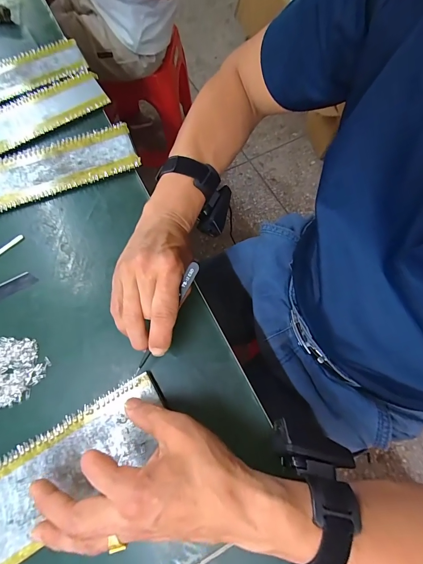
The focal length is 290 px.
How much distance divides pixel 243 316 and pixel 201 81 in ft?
4.817

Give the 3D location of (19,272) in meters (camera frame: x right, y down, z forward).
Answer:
(-0.233, -0.014, 0.342)

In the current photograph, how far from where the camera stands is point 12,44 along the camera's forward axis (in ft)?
1.495

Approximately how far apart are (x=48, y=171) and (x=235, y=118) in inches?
10.09

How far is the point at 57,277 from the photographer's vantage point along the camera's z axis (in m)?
0.342

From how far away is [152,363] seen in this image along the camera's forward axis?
0.312 m

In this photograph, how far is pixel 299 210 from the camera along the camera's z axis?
1.218 meters

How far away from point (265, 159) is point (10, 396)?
49.75 inches

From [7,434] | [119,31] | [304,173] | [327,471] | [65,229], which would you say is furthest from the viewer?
[304,173]

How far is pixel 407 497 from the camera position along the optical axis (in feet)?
0.809

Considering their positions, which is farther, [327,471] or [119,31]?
[119,31]

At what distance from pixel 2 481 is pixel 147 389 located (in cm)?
15.2

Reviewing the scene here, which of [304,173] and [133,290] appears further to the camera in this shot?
[304,173]

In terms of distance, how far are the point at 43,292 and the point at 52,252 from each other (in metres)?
0.051

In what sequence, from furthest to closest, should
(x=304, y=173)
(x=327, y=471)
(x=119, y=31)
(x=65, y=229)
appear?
(x=304, y=173) > (x=119, y=31) > (x=65, y=229) > (x=327, y=471)

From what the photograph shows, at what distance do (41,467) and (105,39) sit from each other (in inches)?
34.99

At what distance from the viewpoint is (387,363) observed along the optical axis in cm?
32.0

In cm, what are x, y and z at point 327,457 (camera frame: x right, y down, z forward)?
(10.1, 15.3, 26.9)

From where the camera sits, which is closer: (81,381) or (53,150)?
(81,381)

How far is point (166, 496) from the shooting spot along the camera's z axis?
21.2cm

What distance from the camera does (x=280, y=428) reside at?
27.9 centimetres

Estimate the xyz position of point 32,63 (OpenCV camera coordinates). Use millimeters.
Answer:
(-283, -348, 425)

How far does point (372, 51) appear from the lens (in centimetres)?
20.3
